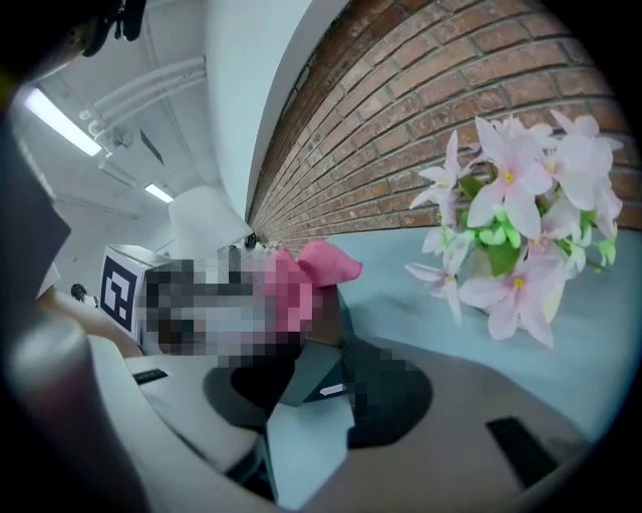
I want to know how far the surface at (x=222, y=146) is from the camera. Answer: 1.406 m
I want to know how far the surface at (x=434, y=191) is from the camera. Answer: 0.100 m
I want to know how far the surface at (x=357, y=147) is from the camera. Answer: 0.428 m
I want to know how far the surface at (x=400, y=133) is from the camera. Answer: 0.304 m
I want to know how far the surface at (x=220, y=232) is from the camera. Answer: 0.303 m
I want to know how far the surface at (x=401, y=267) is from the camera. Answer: 0.299 m
